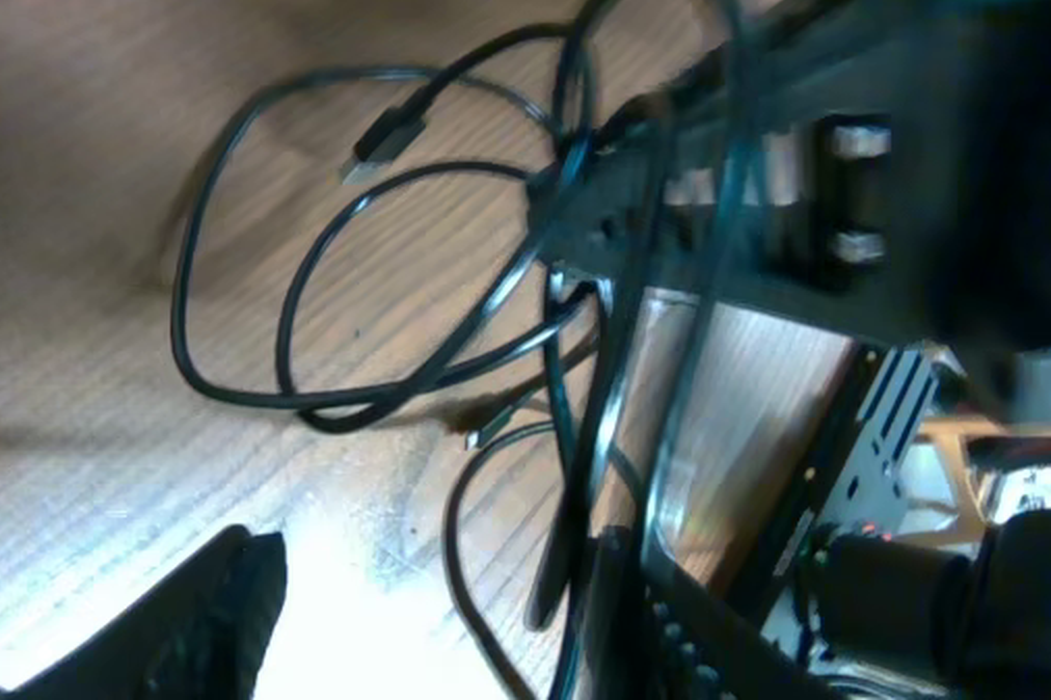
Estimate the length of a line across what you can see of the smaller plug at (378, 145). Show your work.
Physical size ≈ 3.8 cm
Endpoints: (342, 182), (413, 112)
Size in the image = sqrt((413 - 342)^2 + (182 - 112)^2) = 100 px
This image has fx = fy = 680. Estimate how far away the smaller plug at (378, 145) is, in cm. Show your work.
Depth = focal length * physical size / size in the image = 680 * 3.8 / 100 = 25.8 cm
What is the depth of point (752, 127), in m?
0.114
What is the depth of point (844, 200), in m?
0.116
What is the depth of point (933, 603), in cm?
29.0
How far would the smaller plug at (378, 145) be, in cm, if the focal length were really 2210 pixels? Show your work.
Depth = focal length * physical size / size in the image = 2210 * 3.8 / 100 = 84.0 cm
